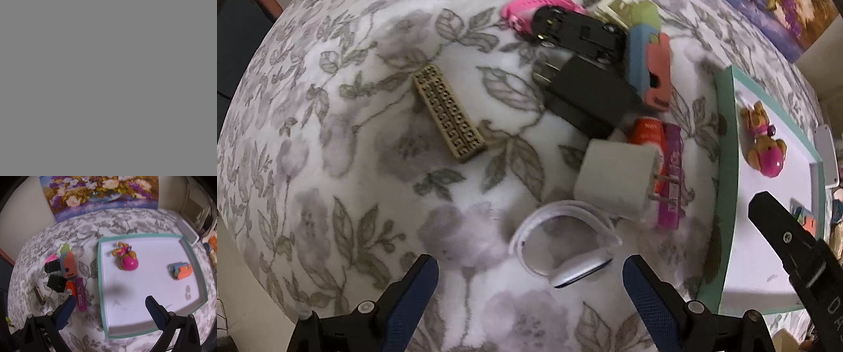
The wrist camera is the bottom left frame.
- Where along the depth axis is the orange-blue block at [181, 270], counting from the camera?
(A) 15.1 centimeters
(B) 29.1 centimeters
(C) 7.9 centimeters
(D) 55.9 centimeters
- (A) 15.1 centimeters
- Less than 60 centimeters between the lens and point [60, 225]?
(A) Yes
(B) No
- (A) Yes
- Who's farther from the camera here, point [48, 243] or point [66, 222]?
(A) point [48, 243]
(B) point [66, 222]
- (B) point [66, 222]
